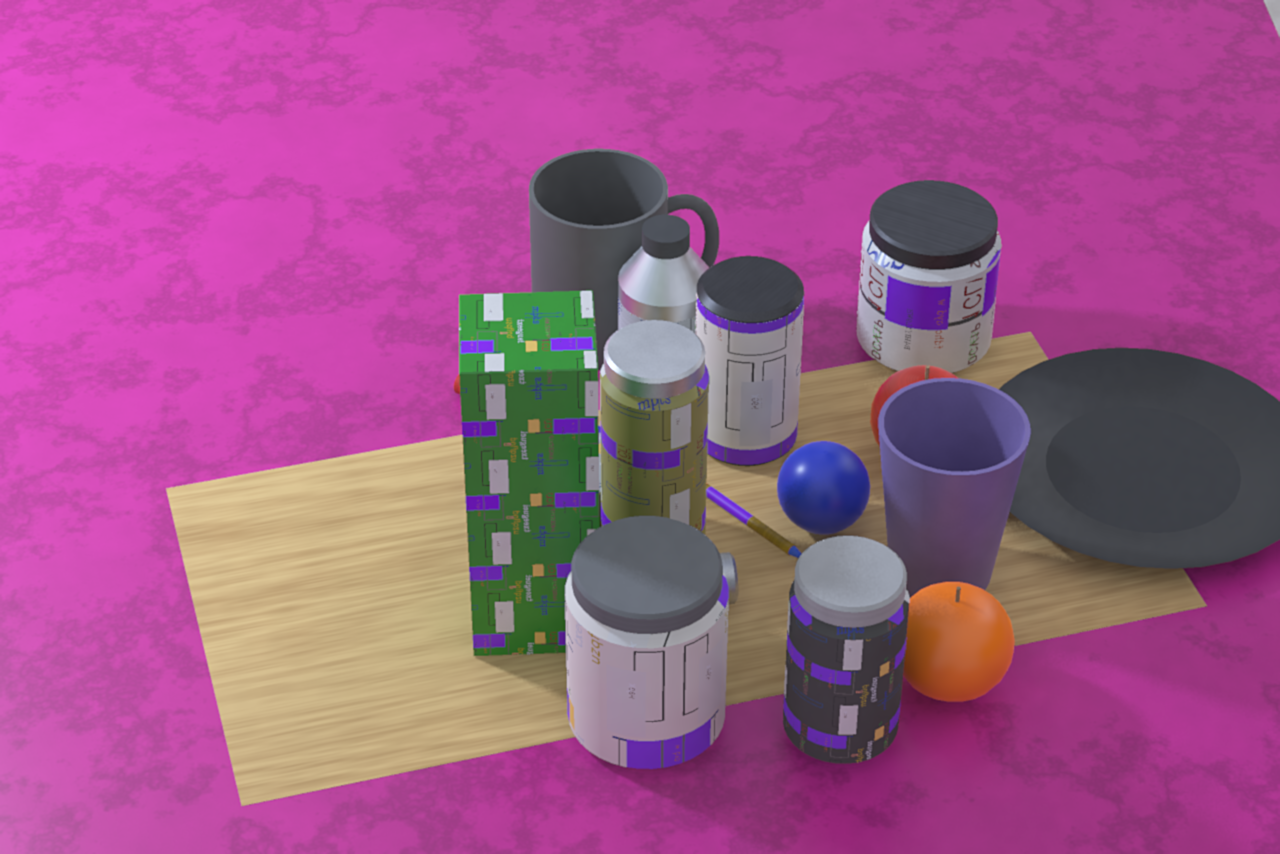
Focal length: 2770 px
depth of pixel column 1167, row 460 - 175 cm
distance the ball at column 823, row 487 to the jar at column 646, row 642 - 22 cm
nearer the camera, the ball at column 823, row 487 or pixel column 261, row 202 - the ball at column 823, row 487
the pen at column 752, row 522 distance from viewpoint - 170 cm
farther target (pixel column 164, row 357, the jar at column 646, row 642) - pixel column 164, row 357
front-most of pixel column 508, row 222, pixel column 1257, row 528 - pixel column 1257, row 528
nearer of pixel column 794, row 734 and pixel column 609, row 175 - pixel column 794, row 734
measured distance pixel column 1167, row 460 to the pen at column 752, row 522 - 27 cm
